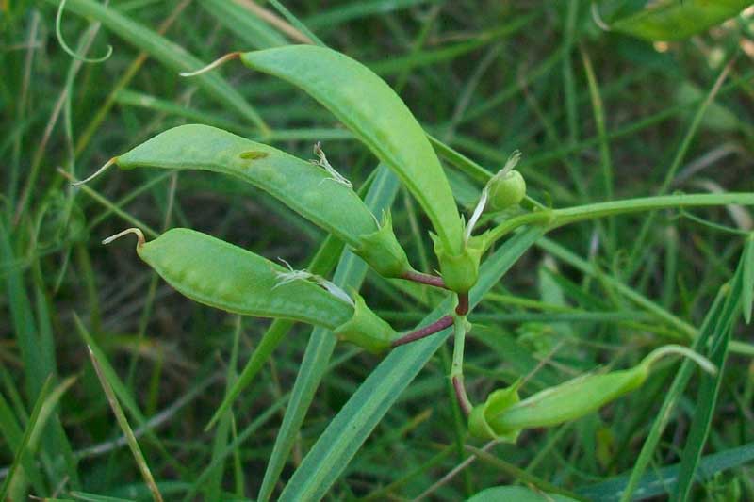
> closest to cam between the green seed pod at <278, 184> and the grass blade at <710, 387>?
Of the two, the green seed pod at <278, 184> and the grass blade at <710, 387>, the one nearest the camera is the green seed pod.
